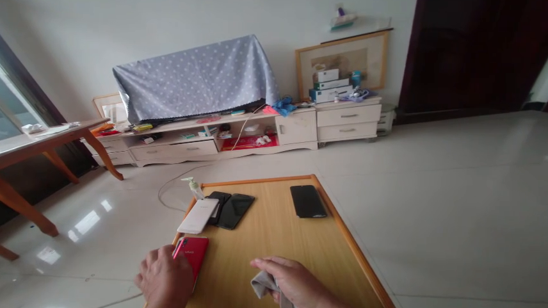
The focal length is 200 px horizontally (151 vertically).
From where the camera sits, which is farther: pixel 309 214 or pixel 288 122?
pixel 288 122

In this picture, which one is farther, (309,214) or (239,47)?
(239,47)

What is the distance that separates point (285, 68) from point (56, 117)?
8.946 feet

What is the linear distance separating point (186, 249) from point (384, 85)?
2.220 m

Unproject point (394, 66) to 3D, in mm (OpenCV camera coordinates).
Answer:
(985, -995, 1992)

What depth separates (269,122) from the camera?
80.59 inches

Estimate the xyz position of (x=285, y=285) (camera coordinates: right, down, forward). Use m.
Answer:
(0.013, 0.265, 0.341)

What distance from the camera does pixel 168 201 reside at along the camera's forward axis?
1.565 metres

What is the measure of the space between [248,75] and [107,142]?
5.709 ft

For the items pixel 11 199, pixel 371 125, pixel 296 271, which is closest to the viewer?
pixel 296 271

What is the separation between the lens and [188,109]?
71.69 inches

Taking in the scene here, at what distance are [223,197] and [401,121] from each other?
7.525 feet

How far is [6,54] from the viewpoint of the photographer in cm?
142.8

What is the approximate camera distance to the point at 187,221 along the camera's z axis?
21.96 inches

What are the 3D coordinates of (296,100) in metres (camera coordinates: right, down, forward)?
(0.200, -0.716, 2.118)

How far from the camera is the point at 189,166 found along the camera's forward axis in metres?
2.038

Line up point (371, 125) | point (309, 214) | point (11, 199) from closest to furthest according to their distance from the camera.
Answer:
point (309, 214) < point (11, 199) < point (371, 125)

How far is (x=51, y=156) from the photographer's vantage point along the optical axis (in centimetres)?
171.5

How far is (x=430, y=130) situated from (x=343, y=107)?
3.175 feet

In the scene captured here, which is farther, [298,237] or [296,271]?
[298,237]

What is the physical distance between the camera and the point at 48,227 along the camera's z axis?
1143 mm

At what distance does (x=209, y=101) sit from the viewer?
179.1 cm

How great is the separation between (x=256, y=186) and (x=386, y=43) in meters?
1.936
